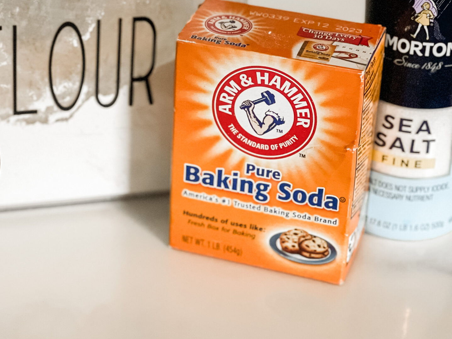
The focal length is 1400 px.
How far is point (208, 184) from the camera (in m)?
0.74
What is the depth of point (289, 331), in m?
0.71
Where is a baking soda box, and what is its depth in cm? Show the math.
Position in the image: (273, 136)
Opposite edges: (273, 9), (273, 269)
Size in the image = 269 - 9 = 260 px
Physical size ≈ 13.3 cm
Depth = focal length · physical size / size in the image = 1400 · 13.3 / 260 = 71.6 cm
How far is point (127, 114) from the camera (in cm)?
76.3
